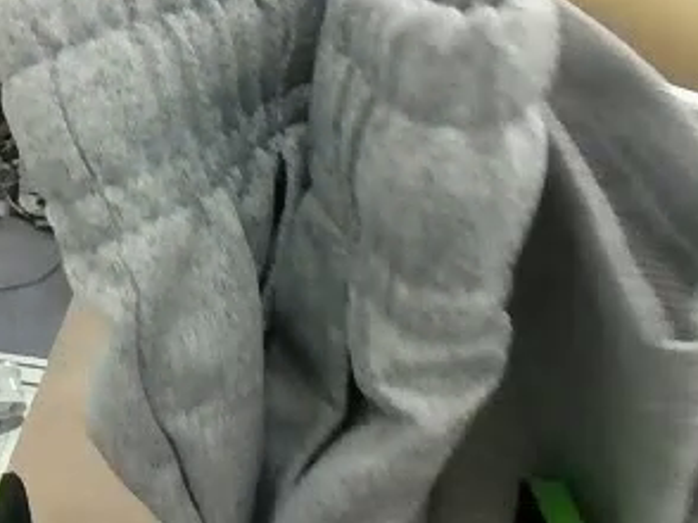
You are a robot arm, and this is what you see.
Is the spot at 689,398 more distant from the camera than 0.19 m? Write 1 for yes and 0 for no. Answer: 0
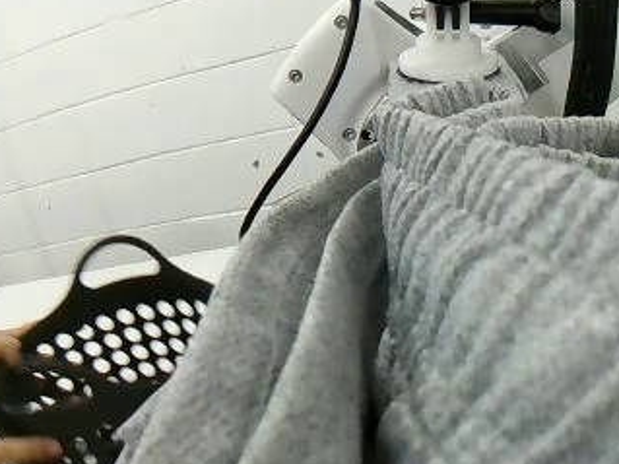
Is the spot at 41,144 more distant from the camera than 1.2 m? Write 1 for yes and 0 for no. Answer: 1
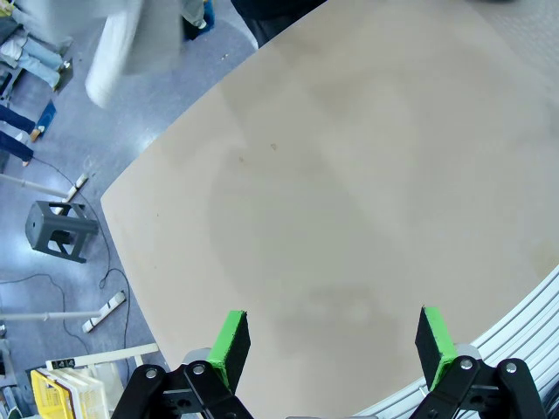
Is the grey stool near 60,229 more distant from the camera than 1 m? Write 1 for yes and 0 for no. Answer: 1
